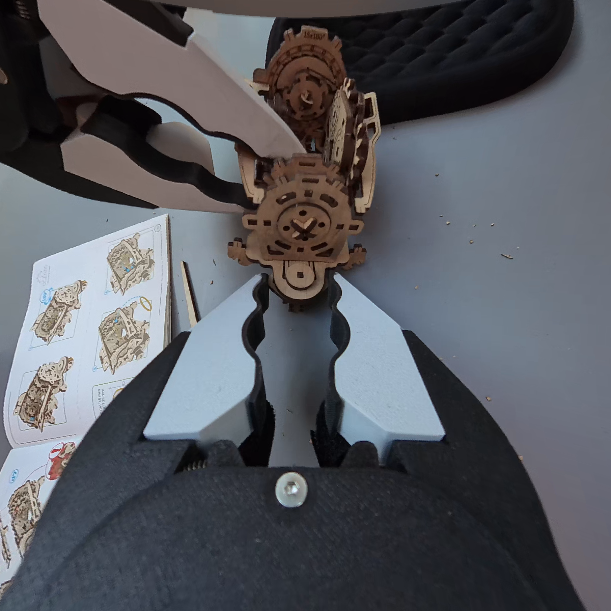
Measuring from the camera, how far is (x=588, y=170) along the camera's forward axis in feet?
0.465

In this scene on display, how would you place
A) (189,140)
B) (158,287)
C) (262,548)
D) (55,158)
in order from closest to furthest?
(262,548)
(55,158)
(189,140)
(158,287)

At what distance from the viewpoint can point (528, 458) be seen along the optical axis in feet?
0.409

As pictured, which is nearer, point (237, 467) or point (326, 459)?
point (237, 467)

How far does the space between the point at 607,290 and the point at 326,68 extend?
0.167m

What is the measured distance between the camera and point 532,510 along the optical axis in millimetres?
53

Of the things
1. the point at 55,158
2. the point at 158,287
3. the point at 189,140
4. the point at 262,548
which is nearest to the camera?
the point at 262,548

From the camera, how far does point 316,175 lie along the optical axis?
4.18 inches

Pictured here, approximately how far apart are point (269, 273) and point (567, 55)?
21.4 cm

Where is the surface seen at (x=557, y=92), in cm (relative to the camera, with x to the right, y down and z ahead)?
(14.1, -12.1, 15.4)

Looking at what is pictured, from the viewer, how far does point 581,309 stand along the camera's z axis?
5.15 inches

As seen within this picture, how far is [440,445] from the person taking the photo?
62mm

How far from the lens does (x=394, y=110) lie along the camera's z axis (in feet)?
0.550

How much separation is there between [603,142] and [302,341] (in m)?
0.190

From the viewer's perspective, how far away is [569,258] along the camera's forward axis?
0.136m

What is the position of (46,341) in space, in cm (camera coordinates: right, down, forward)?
(-20.2, 2.7, 20.7)

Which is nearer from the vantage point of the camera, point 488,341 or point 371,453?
point 371,453

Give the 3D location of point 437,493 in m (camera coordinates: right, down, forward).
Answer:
(0.024, 0.034, 0.051)

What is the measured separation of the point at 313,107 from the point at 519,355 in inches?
6.13

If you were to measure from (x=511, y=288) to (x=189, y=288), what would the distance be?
19.2 cm

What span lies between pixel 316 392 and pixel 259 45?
28.0 centimetres

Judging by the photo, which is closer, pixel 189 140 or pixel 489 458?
pixel 489 458

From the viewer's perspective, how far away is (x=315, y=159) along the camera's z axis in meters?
0.110
